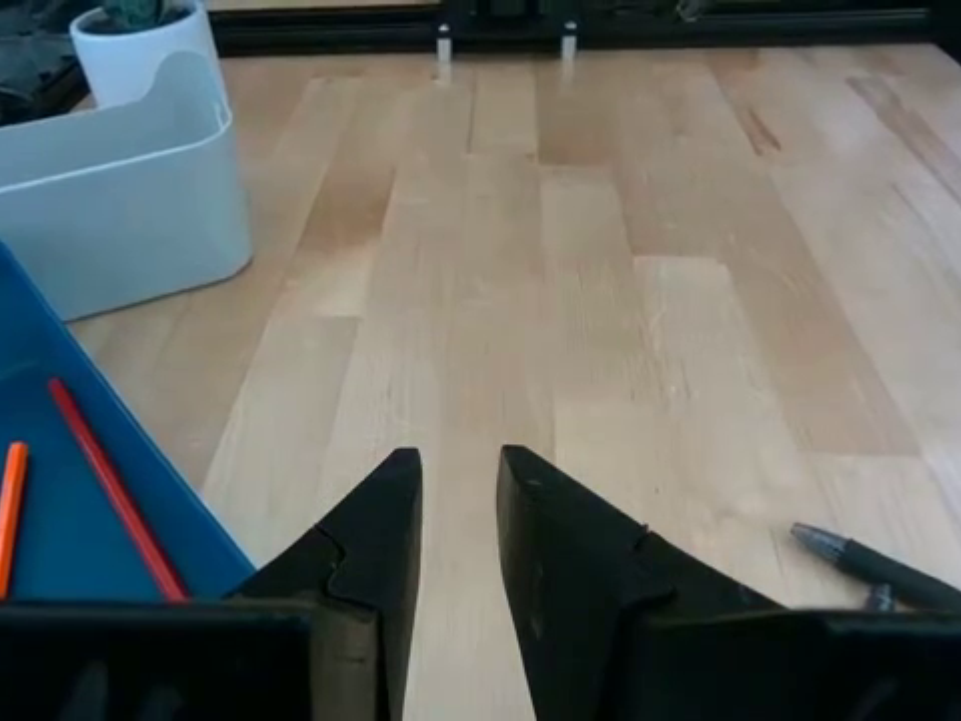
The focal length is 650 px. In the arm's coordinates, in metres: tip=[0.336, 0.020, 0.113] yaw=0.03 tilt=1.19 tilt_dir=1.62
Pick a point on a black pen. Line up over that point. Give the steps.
Black pen: at (919, 589)
Where the gripper would land: below the image
Gap right in the image ≈ 0.152 m
Gap up in the image ≈ 0.038 m
Image right, in the arm's axes = (cos(yaw), sin(yaw)) = (cos(0.03), sin(0.03)) = (1.000, 0.030)
Image up, in the arm's axes = (-sin(yaw), cos(yaw)) = (-0.030, 1.000)
Move = gap right * image right + gap up * image up = 0.152 * (1.000, 0.030) + 0.038 * (-0.030, 1.000) = (0.151, 0.043) m
Goal = tip + move = (0.336, 0.020) + (0.151, 0.043) = (0.487, 0.063) m
Distance to move = sqrt(0.151^2 + 0.043^2) = 0.157 m
Already lined up (within 0.02 m)? 0.157 >= 0.02, so no
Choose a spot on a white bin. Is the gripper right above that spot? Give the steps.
White bin: at (105, 189)
Where the gripper would land: below the image
Gap right in the image ≈ -0.148 m
Gap up in the image ≈ 0.203 m
Image right, in the arm's axes = (cos(yaw), sin(yaw)) = (cos(0.03), sin(0.03)) = (1.000, 0.030)
Image up, in the arm's axes = (-sin(yaw), cos(yaw)) = (-0.030, 1.000)
Move = gap right * image right + gap up * image up = -0.148 * (1.000, 0.030) + 0.203 * (-0.030, 1.000) = (-0.154, 0.199) m
Goal = tip + move = (0.336, 0.020) + (-0.154, 0.199) = (0.182, 0.219) m
Distance to move = sqrt((-0.154)^2 + 0.199^2) = 0.252 m
Lined up (within 0.02 m)? 0.252 >= 0.02, so no
